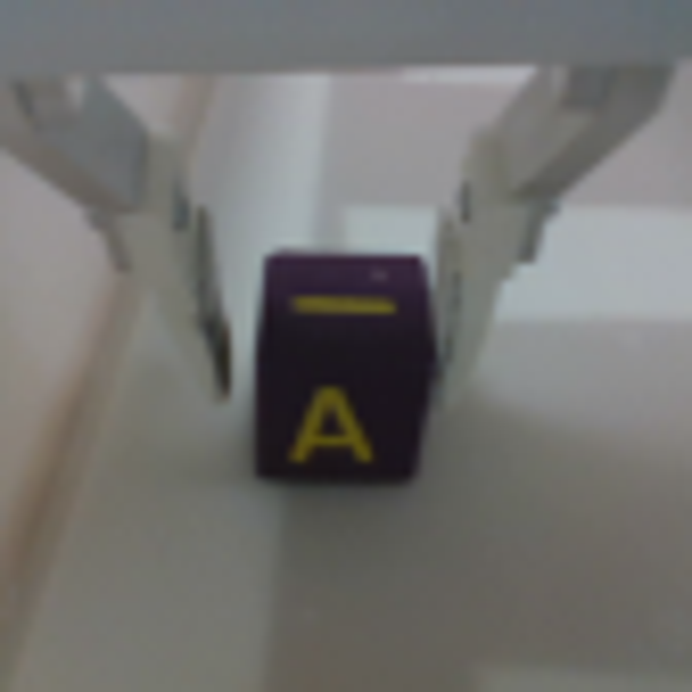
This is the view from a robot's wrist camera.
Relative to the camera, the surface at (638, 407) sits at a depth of 20.3 centimeters.
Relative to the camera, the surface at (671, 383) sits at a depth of 20.8 centimeters.
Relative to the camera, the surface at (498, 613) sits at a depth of 16.5 centimeters.
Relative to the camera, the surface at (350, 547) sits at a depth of 17.4 centimeters.
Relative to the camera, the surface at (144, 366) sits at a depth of 20.4 centimeters.
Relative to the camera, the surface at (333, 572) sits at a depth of 17.0 centimeters.
